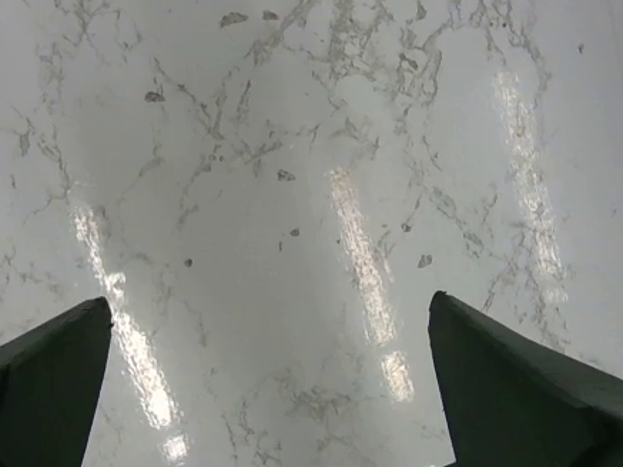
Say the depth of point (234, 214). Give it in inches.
12.6 in

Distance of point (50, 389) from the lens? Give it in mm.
106 mm

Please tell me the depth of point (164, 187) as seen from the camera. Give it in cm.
30.7 cm

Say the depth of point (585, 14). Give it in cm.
36.8 cm

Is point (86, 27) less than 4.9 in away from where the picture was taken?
no

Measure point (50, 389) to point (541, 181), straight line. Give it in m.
0.338 m

